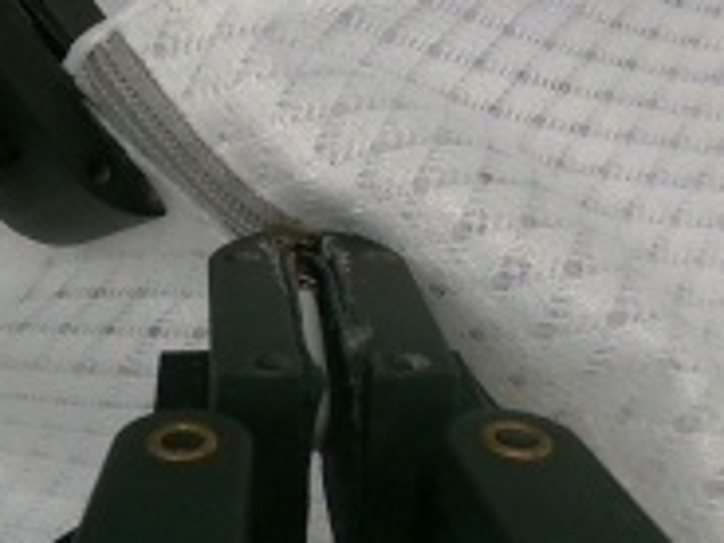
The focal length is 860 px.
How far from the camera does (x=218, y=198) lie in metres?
0.098

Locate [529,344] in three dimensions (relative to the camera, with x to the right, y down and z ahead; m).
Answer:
(0.019, 0.008, 0.101)

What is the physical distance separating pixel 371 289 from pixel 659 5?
0.101m

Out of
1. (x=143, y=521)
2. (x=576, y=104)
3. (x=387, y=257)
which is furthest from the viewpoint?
(x=576, y=104)

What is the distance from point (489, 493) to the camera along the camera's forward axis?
65mm

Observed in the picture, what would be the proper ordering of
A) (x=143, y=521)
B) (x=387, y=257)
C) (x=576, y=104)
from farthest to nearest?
1. (x=576, y=104)
2. (x=387, y=257)
3. (x=143, y=521)

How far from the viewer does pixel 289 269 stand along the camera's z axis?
9.2 centimetres

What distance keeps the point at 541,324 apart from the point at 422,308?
2.2cm

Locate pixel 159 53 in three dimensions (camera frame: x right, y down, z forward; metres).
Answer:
(-0.022, -0.024, 0.092)

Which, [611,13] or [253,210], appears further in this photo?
[611,13]

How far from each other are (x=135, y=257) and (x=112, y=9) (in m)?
0.072

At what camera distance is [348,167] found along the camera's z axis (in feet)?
0.310

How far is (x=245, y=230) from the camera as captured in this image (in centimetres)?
10.0

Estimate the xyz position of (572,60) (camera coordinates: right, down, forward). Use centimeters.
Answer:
(3.5, -3.6, 15.0)

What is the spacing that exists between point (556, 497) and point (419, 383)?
1.5 cm

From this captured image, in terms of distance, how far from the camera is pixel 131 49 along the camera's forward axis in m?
0.092

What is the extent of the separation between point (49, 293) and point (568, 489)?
0.336ft

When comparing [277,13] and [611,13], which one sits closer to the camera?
[277,13]

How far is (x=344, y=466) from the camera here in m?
0.081

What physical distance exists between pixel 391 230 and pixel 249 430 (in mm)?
32

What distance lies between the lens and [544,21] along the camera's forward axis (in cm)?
14.9

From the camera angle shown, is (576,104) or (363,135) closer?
(363,135)

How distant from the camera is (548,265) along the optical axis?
0.101m
